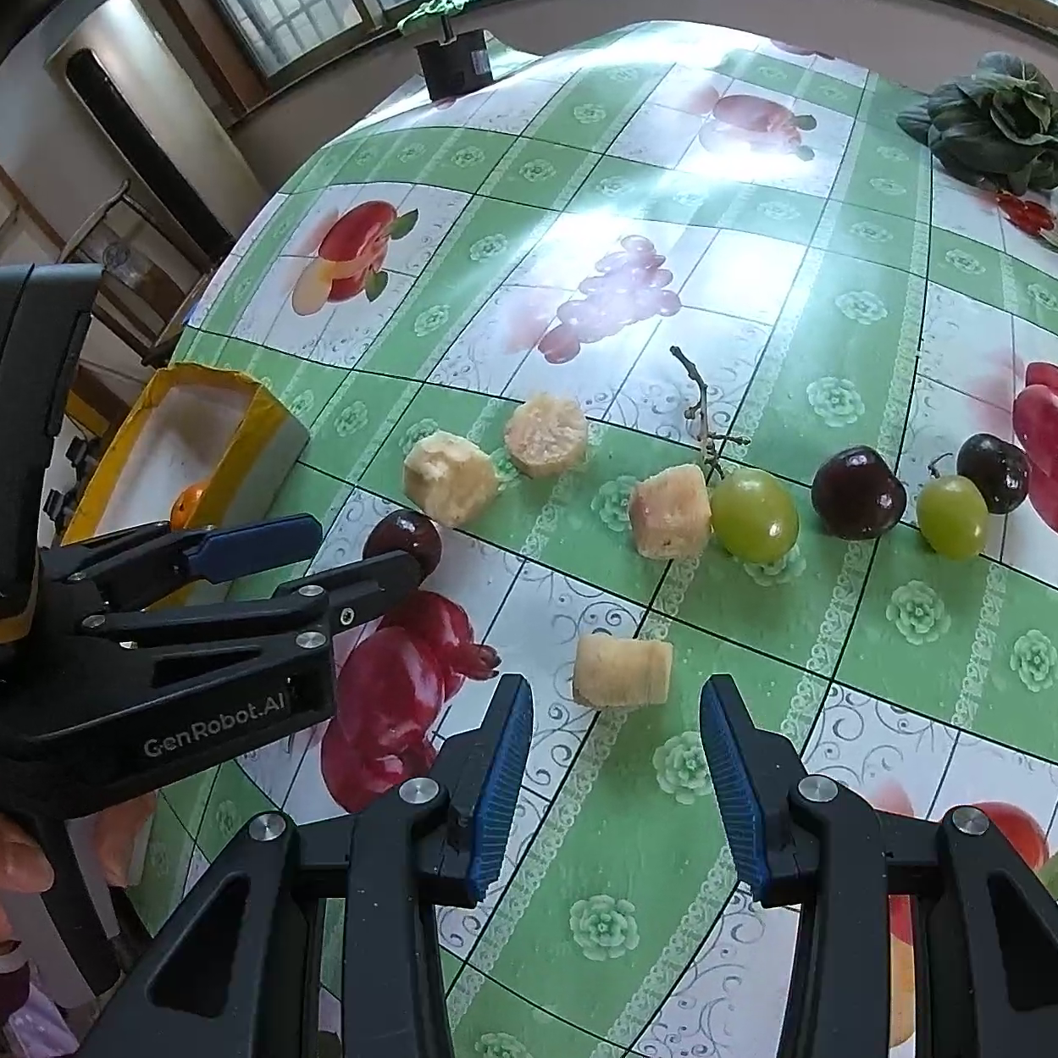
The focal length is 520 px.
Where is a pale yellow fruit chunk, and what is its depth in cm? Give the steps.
Location: (623, 673)
Edge pixels: (572, 667), (670, 680)
Apparent span = √((670 - 572)² + (680 - 667)²) = 99 px
Physical span ≈ 2.6 cm
Distance from the camera = focal length × physical span / apparent span = 520 × 2.6 / 99 = 13.7 cm
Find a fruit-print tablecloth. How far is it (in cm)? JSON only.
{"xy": [858, 627], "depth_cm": 14.6}
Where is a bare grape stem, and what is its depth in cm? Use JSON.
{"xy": [700, 412], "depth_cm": 18.0}
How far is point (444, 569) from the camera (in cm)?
18.4
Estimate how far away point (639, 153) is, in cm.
25.5
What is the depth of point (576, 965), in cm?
12.5
